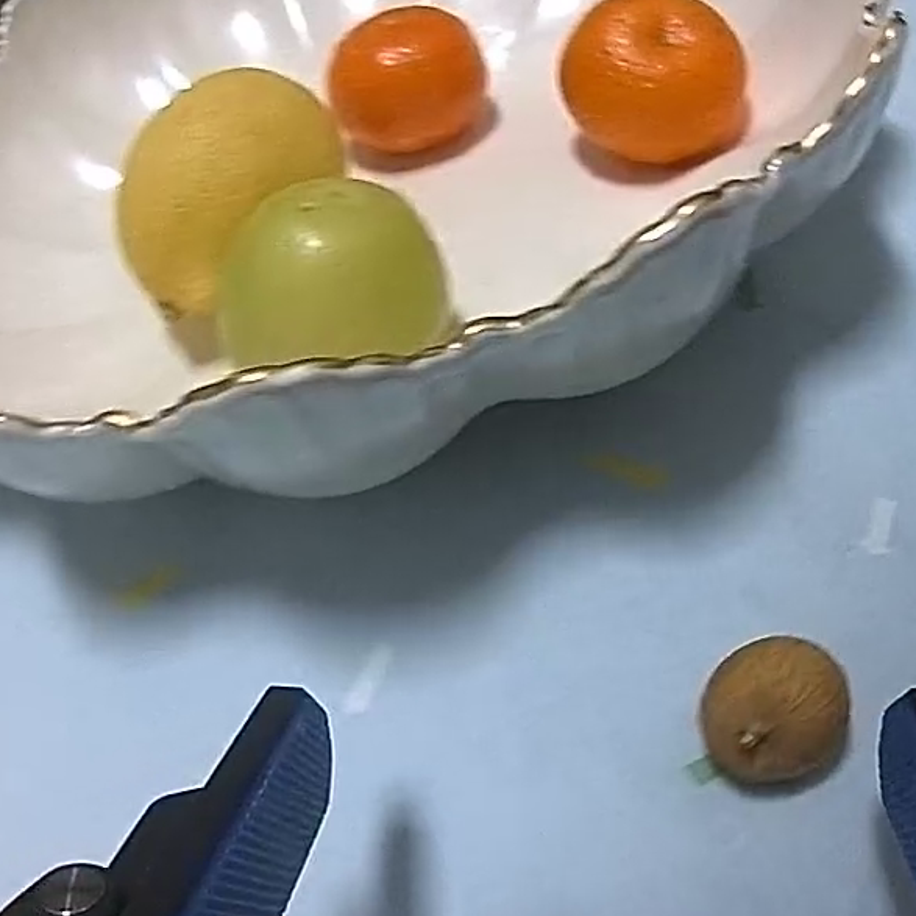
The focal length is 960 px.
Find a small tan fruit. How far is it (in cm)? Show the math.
Pixel: (774, 704)
Edges: (699, 710), (849, 710)
Span in pixels = 849 − 699 = 150 px
Physical span ≈ 2.2 cm
Distance = focal length × physical span / span in pixels = 960 × 2.2 / 150 = 14.1 cm
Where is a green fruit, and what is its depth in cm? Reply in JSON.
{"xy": [333, 267], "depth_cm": 16.9}
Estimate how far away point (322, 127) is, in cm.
20.6
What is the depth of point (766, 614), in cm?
16.3
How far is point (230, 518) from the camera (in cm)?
19.0
